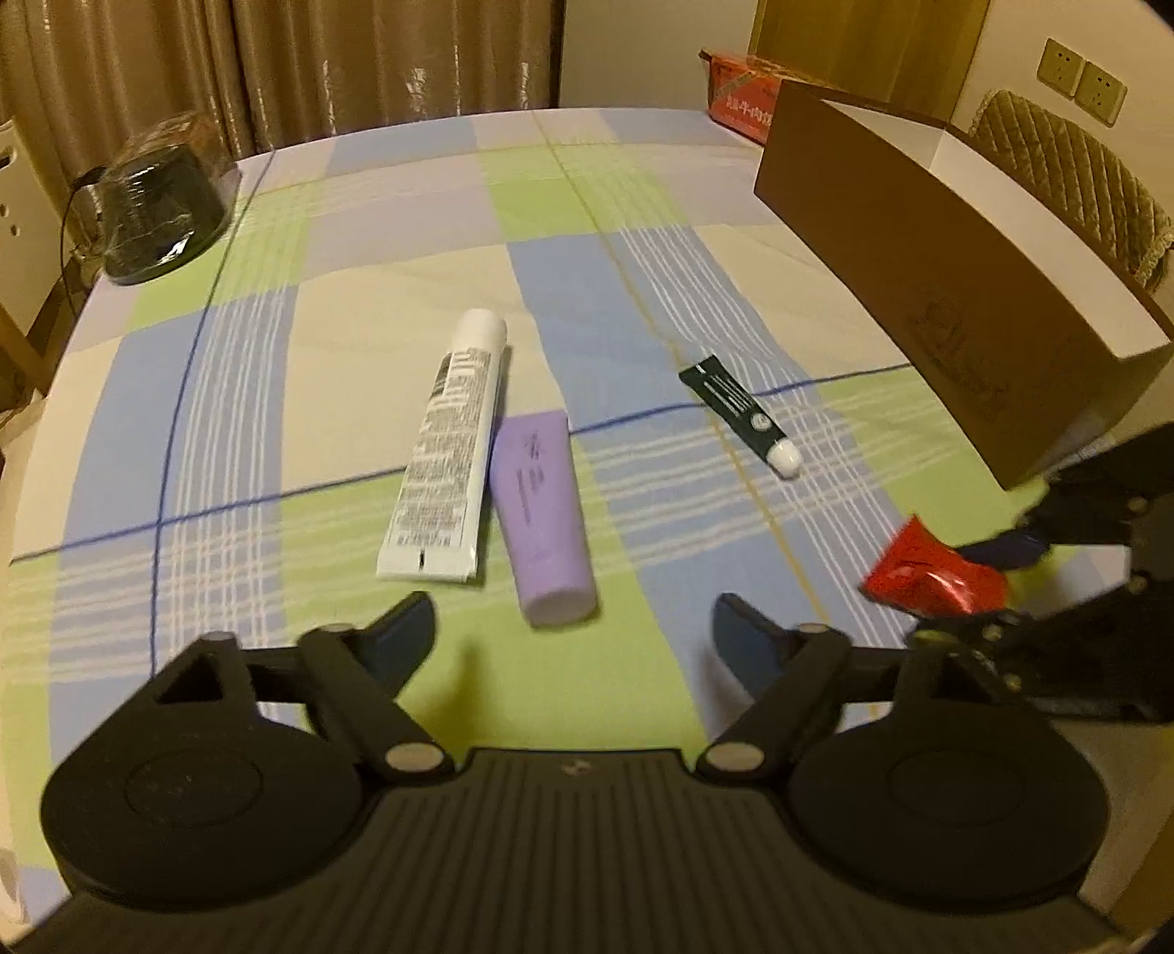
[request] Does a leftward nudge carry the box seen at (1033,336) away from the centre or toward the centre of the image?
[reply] Toward the centre
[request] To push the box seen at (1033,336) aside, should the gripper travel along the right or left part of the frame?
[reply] Right
